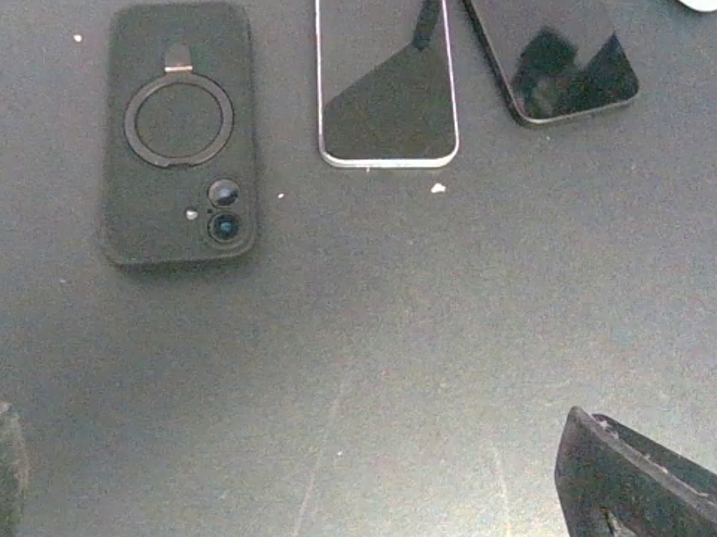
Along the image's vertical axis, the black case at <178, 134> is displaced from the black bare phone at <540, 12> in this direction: down.
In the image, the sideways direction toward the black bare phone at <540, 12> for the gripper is right.
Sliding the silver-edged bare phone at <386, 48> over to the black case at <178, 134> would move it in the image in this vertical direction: down.
